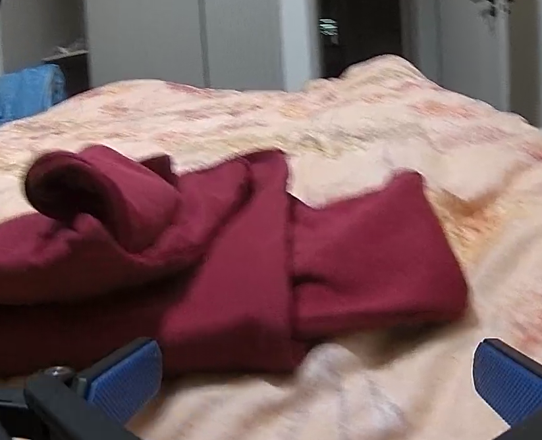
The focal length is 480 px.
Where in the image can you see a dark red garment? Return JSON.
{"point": [194, 268]}

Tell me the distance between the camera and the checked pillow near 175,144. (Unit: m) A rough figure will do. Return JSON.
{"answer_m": null}

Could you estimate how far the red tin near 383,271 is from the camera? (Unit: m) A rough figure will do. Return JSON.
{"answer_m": null}

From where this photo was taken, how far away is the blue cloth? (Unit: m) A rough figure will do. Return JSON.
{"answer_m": 2.63}

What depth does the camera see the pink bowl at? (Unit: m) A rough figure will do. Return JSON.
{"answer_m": null}

